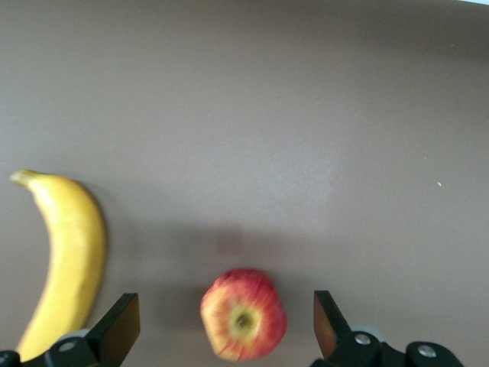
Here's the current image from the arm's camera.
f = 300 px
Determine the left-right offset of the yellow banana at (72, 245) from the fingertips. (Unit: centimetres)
Left: 14.1 cm
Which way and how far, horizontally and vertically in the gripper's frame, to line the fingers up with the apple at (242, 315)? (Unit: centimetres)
Right: 0.7 cm, then down: 5.0 cm
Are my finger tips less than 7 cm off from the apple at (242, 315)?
No
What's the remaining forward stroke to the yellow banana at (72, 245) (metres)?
0.092 m
